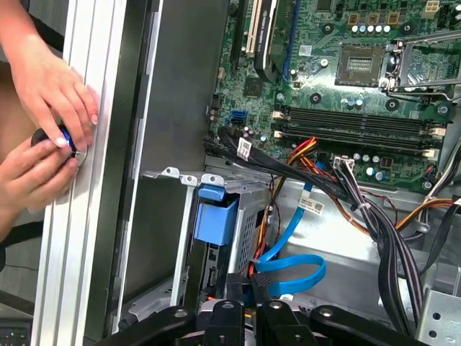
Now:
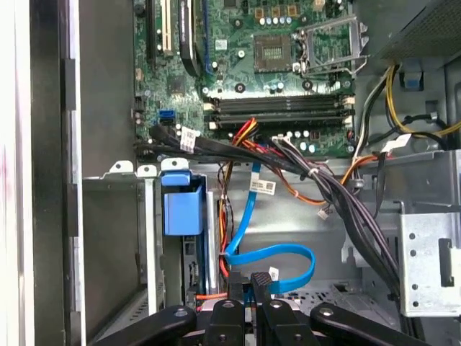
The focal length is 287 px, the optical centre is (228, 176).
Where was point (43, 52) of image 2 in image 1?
[126, 68]
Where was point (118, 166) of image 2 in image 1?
[168, 171]
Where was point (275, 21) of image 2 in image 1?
[370, 29]
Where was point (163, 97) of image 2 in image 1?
[239, 97]
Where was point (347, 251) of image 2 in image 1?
hidden
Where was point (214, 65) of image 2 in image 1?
[292, 72]
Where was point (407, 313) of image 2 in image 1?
out of view
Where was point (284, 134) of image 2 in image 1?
[349, 156]
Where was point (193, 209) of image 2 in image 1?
[220, 223]
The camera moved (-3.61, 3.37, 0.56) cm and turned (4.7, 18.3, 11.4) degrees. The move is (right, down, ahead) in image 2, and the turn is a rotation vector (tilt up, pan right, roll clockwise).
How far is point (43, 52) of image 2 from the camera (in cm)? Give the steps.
In image 1: (126, 68)
Lens distortion: small
Without the rotation = (126, 68) rotated by (-4.7, -18.3, -11.4) degrees = (-12, 111)
Disparity in y = 111 - 52 = 59 px
Pixels from centre = 111 - 176 = -65 px
Depth = (focal length · move down - pixels from centre · move ahead) / disparity = (287 · 3.37 - (-65) · 0.56) / 59 = (967.19 - (-36.4)) / 59 = 1003.59 / 59 = 17.0 cm
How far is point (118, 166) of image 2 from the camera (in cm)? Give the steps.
In image 1: (168, 171)
Lens distortion: small
Without the rotation = (168, 171) rotated by (-4.7, -18.3, -11.4) degrees = (64, 219)
Disparity in x = 64 - 118 = -54 px
Pixels from centre = 64 - 228 = -164 px
Depth = (focal length · move right - pixels from centre · move ahead) / disparity = (287 · (-3.61) - (-164) · 0.56) / (-54) = (-1036.07 - (-91.84)) / (-54) = -944.23 / (-54) = 17.5 cm
